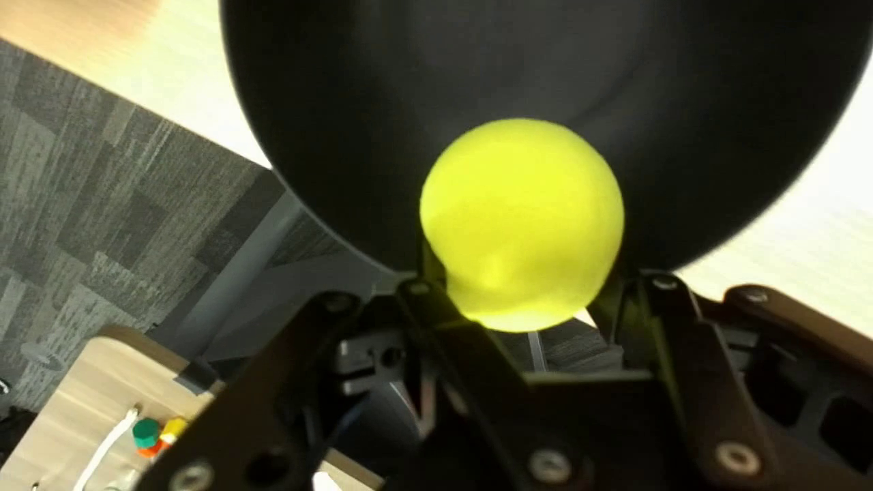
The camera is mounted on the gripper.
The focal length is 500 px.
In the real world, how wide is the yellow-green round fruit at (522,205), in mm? 56 mm
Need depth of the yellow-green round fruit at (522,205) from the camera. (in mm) 139 mm
